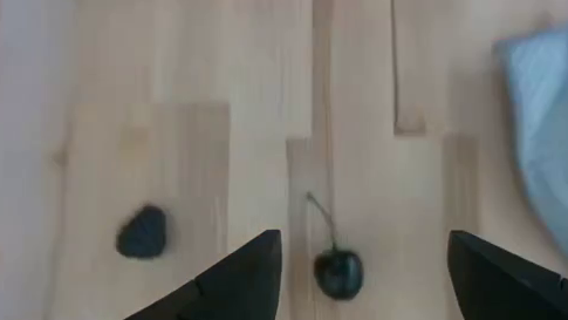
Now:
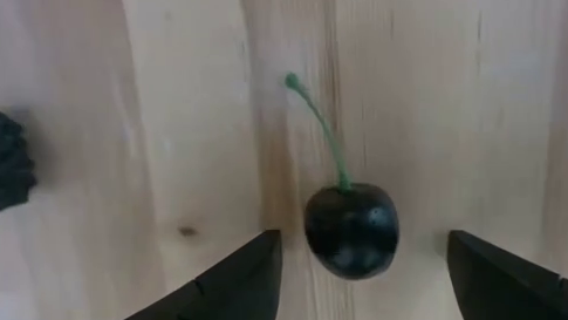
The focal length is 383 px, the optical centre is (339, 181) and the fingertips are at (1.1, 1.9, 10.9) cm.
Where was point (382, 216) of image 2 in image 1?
[357, 264]
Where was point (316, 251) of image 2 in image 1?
[318, 282]
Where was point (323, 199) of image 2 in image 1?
[323, 254]
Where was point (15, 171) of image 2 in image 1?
[157, 239]
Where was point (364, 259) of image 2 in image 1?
[347, 288]
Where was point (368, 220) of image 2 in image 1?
[349, 265]
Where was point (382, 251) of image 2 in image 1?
[357, 284]
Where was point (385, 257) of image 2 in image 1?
[359, 287]
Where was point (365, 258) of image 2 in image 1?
[347, 287]
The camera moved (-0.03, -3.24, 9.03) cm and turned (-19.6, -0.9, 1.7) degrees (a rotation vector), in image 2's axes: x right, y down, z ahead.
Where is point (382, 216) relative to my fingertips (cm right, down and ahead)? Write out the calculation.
In image 1: (357, 264)
Lens distortion: small
With the camera's turn undone = (357, 264) rotated by (19.6, 0.9, -1.7) degrees = (363, 131)
Shift in y = 131 − 216 = -85 px
Pixels from centre = 131 − 181 = -50 px
Depth = (focal length × move down − pixels from centre × move ahead) ÷ shift = (383 × (-3.24) − (-50) × 9.03) ÷ (-85) = (-1240.92 − (-451.5)) ÷ (-85) = -789.42 ÷ (-85) = 9.3 cm
Right of the camera = (x − centre x) × depth ÷ focal length = (382 − 339) × 9.3 ÷ 383 = 1.0 cm
Down from the camera = (y − centre y) × depth ÷ focal length = (216 − 181) × 9.3 ÷ 383 = 0.8 cm
From the fingertips = (right, down, depth) − fingertips = (1.0, 0.8, 9.3) − (1.1, 1.9, 10.9) = (-0.1, -1.1, -1.6) cm
If I closed now, would that point be between the fingertips? maybe
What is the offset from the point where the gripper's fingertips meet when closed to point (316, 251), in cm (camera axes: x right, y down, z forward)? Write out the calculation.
In image 1: (318, 282)
Lens distortion: small
With the camera's turn undone = (318, 282) rotated by (19.6, 0.9, -1.7) degrees = (326, 149)
Shift in y = 149 − 251 = -102 px
Pixels from centre = 149 − 181 = -32 px
Depth = (focal length × move down − pixels from centre × move ahead) ÷ shift = (383 × (-3.24) − (-32) × 9.03) ÷ (-102) = (-1240.92 − (-288.96)) ÷ (-102) = -951.96 ÷ (-102) = 9.3 cm
Right of the camera = (x − centre x) × depth ÷ focal length = (316 − 339) × 9.3 ÷ 383 = -0.6 cm
Down from the camera = (y − centre y) × depth ÷ focal length = (251 − 181) × 9.3 ÷ 383 = 1.7 cm
From the fingertips = (right, down, depth) − fingertips = (-0.6, 1.7, 9.3) − (1.1, 1.9, 10.9) = (-1.7, -0.2, -1.6) cm
If I closed now, would that point be between the fingertips? yes
